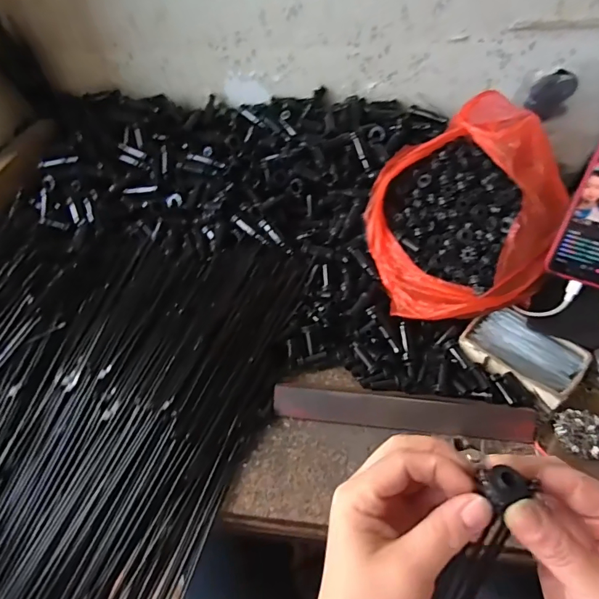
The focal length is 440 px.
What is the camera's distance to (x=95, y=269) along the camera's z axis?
0.626 metres

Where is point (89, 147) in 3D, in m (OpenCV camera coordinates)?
(-0.352, -0.255, 0.732)

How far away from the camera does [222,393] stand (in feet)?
1.623

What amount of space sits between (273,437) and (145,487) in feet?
0.469

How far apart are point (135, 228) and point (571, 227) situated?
59.4 centimetres

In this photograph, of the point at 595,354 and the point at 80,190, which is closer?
the point at 595,354

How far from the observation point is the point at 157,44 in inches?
29.61

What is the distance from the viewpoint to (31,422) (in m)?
0.487

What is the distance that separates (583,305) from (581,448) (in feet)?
0.589

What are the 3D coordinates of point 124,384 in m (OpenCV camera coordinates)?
(-0.202, 0.098, 0.503)

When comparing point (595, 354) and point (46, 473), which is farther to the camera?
point (595, 354)

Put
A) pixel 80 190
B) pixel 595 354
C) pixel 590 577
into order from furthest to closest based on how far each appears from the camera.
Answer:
1. pixel 80 190
2. pixel 595 354
3. pixel 590 577

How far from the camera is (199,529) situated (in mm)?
437

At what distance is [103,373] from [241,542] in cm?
25.7

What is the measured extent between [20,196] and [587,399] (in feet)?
2.752

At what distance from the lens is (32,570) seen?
0.403m

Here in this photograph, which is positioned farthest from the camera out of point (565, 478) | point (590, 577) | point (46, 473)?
point (46, 473)

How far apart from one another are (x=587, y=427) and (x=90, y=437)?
21.16 inches

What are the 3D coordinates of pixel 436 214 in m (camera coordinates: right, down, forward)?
(0.181, -0.112, 0.573)

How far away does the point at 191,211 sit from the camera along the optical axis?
2.259 ft

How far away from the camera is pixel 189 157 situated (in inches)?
28.51

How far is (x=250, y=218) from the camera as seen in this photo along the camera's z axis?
2.138 feet

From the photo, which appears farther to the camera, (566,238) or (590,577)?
(566,238)
